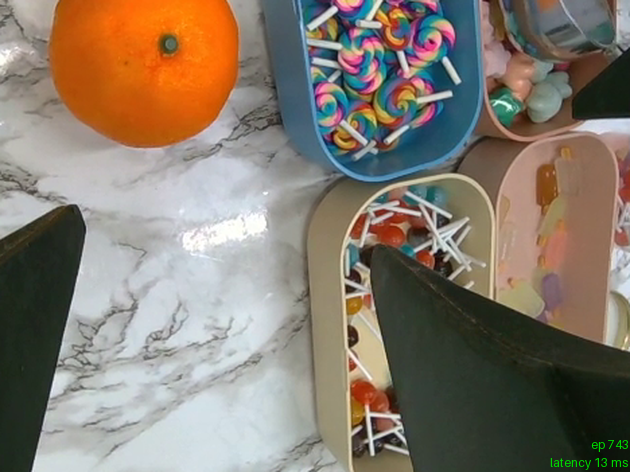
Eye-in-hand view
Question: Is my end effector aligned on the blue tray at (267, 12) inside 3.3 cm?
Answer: yes

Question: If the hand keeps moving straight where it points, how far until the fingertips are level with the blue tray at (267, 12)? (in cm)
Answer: 15.0 cm

